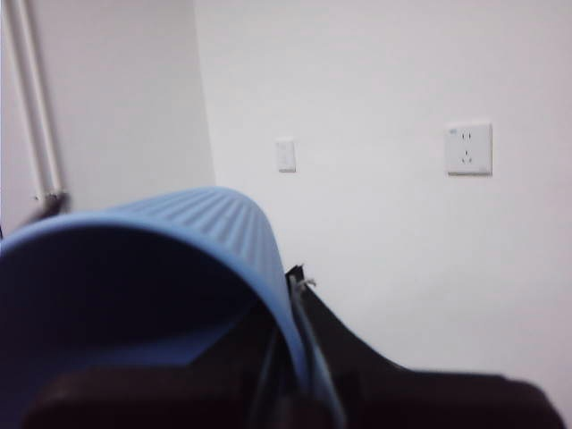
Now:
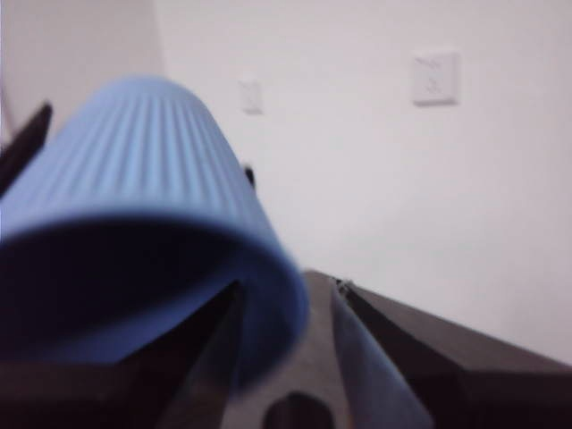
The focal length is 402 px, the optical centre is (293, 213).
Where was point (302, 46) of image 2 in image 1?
[338, 113]
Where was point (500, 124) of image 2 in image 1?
[536, 199]
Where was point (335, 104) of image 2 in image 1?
[368, 168]
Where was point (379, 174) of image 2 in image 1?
[410, 240]
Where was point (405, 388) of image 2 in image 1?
on the gripper
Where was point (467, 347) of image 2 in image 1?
out of view
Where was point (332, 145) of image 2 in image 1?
[363, 207]
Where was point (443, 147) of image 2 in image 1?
[477, 217]
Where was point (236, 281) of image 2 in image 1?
on the gripper
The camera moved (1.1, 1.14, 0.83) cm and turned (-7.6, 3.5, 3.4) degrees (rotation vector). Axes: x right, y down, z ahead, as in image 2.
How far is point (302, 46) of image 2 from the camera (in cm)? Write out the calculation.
Same point in image 1: (338, 113)
Lens distortion: small
With the camera's turn undone = (338, 113) rotated by (7.6, -3.5, -3.4) degrees = (307, 53)
Shift in y = 53 - 46 = 7 px, too small to triangulate
Depth ≈ 86.4 cm
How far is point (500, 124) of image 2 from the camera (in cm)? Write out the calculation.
Same point in image 1: (536, 199)
Lens distortion: small
With the camera's turn undone = (536, 199) rotated by (7.6, -3.5, -3.4) degrees = (504, 133)
Shift in y = 133 - 124 = 9 px, too small to triangulate
Depth ≈ 66.8 cm
